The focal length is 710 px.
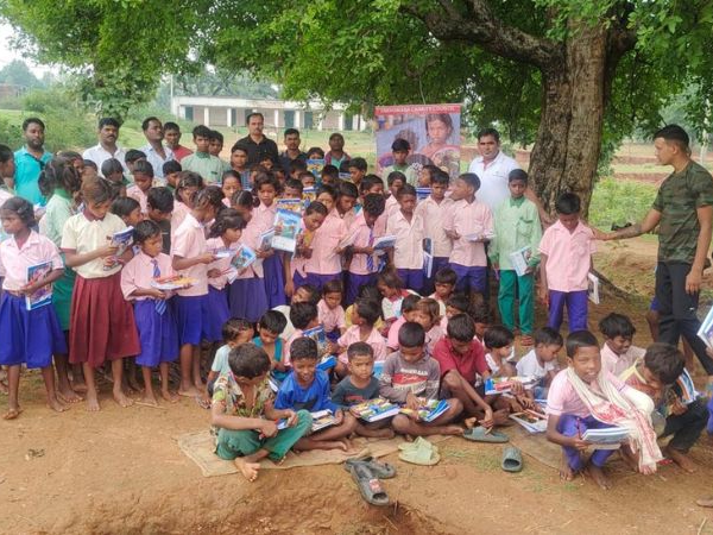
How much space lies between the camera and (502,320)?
736cm

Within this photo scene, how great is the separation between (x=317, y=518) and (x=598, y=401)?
1825 mm

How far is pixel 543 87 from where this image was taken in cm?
797

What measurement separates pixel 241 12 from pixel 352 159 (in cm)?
249

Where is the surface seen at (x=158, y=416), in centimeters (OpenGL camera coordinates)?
(-143, -108, -506)

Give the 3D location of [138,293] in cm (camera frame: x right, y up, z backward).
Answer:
(-159, -19, -510)

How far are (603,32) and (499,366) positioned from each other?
3.72m

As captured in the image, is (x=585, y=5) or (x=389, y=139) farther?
(x=389, y=139)

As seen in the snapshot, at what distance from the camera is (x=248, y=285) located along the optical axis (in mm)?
5858

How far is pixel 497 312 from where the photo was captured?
26.3 feet

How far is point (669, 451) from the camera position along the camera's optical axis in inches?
188

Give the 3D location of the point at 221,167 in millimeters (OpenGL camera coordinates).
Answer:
(-1427, 1062, -7429)

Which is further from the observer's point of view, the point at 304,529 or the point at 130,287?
the point at 130,287

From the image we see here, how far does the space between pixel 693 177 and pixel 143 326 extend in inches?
166

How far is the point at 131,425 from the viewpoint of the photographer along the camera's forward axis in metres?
4.90

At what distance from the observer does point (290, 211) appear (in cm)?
610

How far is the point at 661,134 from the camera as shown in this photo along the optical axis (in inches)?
213

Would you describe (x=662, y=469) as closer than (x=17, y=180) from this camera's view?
Yes

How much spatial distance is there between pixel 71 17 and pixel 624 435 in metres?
7.61

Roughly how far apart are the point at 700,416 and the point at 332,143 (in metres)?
4.92

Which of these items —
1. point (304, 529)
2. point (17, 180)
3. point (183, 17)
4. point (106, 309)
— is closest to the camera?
point (304, 529)

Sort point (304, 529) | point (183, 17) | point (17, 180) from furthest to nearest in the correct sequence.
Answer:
point (183, 17) > point (17, 180) > point (304, 529)

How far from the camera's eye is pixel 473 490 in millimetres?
4373
